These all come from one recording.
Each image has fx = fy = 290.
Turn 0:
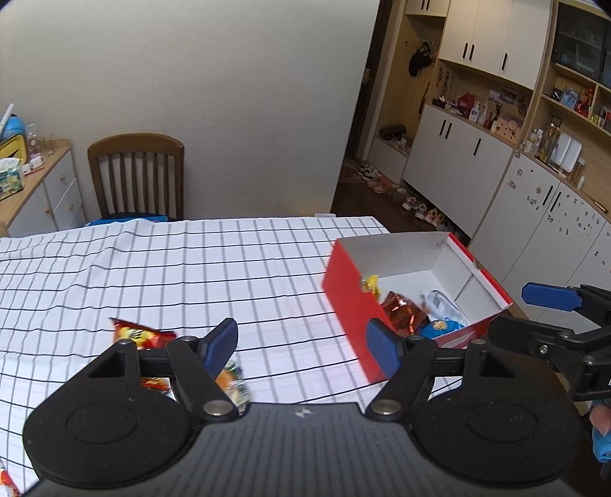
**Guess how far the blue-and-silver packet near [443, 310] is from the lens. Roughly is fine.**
Around 0.5 metres

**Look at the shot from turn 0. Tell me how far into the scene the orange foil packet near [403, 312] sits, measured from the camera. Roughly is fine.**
Around 0.4 metres

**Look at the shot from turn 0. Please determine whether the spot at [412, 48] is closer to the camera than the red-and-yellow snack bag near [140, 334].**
Nope

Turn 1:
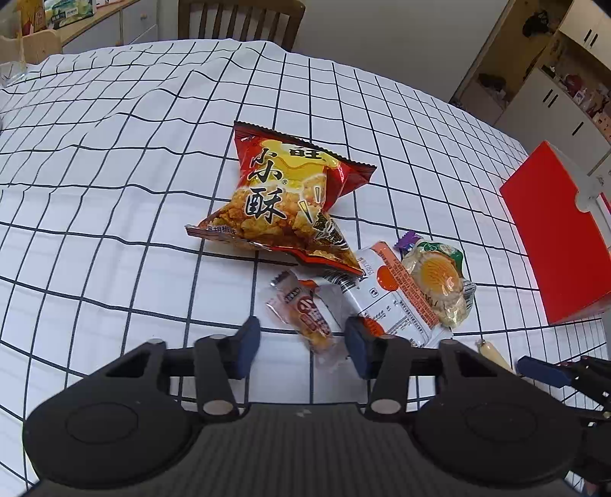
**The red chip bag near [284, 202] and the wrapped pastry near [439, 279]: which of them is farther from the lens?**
The wrapped pastry

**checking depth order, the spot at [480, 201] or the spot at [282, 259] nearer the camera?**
The spot at [282, 259]

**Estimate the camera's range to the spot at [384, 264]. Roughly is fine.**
Around 0.2 metres

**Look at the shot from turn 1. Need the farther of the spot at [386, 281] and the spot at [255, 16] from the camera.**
The spot at [255, 16]

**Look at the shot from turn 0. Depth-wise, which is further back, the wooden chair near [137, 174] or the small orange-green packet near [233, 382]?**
The wooden chair

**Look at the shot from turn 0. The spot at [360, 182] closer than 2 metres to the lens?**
Nope

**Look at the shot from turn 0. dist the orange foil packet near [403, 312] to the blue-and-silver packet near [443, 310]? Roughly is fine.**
Around 0.1 metres

